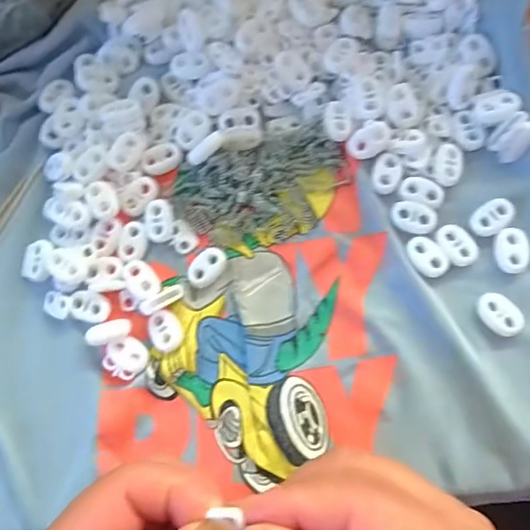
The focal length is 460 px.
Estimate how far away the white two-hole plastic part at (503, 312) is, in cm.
22.2
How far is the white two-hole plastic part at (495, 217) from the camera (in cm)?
23.2
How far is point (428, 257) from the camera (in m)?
0.23
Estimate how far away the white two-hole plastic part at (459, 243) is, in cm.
23.0
